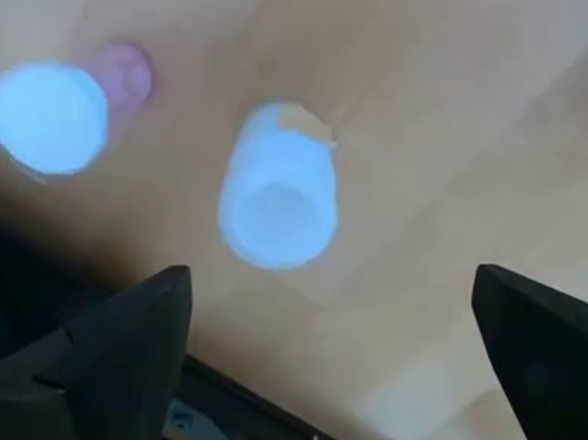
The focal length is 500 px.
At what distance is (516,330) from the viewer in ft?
0.28

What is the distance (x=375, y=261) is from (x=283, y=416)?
0.10 meters

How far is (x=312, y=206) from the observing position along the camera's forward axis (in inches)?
5.05

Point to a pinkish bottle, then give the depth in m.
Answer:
[52, 117], 0.118 m

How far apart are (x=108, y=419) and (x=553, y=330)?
67mm

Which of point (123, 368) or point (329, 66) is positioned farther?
point (329, 66)

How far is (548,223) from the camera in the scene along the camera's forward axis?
0.20 m

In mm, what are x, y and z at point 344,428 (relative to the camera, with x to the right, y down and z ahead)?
(26, 110, 265)

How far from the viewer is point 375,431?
0.27 metres

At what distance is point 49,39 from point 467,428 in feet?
0.87

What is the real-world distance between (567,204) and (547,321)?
5.58 inches

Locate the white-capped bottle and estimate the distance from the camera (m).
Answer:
(278,206), 0.129 m

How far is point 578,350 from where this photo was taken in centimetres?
7.2

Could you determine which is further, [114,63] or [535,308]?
[114,63]

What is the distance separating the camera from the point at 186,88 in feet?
0.59

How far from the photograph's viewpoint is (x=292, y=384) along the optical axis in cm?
25.0

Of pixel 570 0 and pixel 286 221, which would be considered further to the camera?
pixel 570 0

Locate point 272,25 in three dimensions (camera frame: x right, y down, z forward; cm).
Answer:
(-0.8, -6.8, 17.0)

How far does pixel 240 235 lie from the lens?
13.3cm
